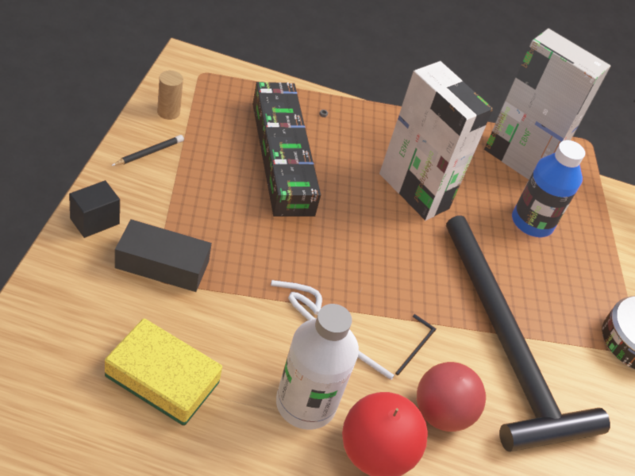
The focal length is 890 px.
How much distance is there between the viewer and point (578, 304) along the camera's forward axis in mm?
1012

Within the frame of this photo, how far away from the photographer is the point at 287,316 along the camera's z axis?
3.039 ft

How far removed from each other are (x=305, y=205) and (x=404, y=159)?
5.22 inches

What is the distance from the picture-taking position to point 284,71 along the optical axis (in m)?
2.29

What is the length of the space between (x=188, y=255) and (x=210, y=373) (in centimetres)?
14.2

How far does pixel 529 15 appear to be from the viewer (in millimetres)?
2682

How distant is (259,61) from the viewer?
2299 mm

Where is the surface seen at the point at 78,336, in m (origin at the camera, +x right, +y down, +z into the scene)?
(-0.233, 0.096, 0.865)

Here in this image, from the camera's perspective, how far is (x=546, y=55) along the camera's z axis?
40.39 inches

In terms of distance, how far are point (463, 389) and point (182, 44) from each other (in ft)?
2.06

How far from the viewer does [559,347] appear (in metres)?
0.97

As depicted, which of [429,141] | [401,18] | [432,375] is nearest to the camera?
[432,375]

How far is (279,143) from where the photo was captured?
3.408 ft

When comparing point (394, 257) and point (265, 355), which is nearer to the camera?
point (265, 355)

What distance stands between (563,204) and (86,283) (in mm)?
542

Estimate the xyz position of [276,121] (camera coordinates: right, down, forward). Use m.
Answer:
(-0.049, -0.140, 1.063)

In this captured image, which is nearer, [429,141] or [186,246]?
[186,246]

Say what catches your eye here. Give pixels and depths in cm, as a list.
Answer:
- hammer [521, 360]: 91.4 cm
